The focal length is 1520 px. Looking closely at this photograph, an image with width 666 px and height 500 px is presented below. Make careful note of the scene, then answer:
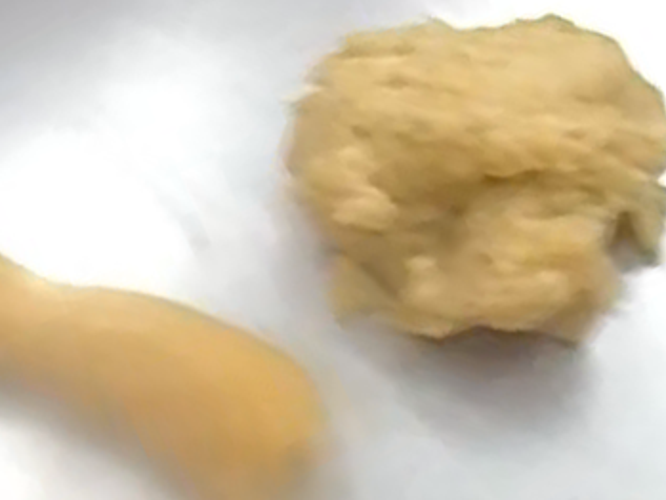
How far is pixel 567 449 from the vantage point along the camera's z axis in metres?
0.451

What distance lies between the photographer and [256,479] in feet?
1.447

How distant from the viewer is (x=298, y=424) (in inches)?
17.36

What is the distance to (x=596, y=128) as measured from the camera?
0.444 metres

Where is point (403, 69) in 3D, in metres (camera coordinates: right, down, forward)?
(0.021, -0.054, 0.449)

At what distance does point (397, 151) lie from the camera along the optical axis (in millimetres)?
438

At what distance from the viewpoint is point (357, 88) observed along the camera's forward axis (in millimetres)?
449

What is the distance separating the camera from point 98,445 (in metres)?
0.452

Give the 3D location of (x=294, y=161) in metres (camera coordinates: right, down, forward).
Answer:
(-0.011, -0.027, 0.464)

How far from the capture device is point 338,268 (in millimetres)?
482

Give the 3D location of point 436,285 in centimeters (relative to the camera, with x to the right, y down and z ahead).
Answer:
(3.0, 1.0, 44.3)

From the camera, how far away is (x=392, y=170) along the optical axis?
0.441 m
